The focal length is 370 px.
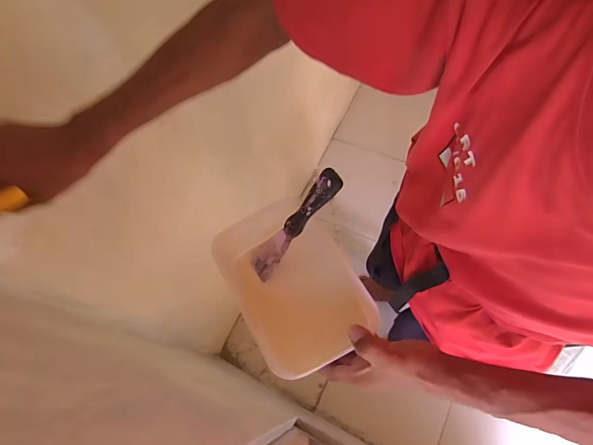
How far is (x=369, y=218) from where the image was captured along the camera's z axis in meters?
1.533

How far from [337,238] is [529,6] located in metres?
1.323

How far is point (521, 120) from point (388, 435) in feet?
4.241

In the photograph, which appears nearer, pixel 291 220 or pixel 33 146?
pixel 33 146

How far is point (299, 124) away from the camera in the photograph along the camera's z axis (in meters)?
1.657

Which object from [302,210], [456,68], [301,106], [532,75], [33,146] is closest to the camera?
[532,75]

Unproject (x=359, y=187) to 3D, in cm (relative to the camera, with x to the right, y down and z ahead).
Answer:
(26.8, -14.9, 158.0)

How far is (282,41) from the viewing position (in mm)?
385

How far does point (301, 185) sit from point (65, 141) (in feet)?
4.195

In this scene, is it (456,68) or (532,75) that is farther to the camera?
(456,68)

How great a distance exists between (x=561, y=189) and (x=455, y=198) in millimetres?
104

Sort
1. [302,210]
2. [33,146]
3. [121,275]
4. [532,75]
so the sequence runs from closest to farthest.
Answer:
[532,75] < [33,146] < [302,210] < [121,275]

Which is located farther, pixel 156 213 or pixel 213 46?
pixel 156 213

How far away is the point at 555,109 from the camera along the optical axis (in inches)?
8.21

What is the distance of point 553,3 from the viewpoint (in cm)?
19.2

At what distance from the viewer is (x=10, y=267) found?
1.620ft

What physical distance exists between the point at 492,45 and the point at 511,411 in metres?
0.336

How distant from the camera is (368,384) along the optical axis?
0.410m

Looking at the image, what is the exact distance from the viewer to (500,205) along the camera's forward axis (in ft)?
0.896

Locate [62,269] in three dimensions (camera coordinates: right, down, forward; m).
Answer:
(-0.361, 0.073, 0.575)

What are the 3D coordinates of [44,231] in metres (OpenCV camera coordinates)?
(-0.358, 0.013, 0.533)

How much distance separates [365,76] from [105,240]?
528 millimetres

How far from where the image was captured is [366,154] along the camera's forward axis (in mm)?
1663
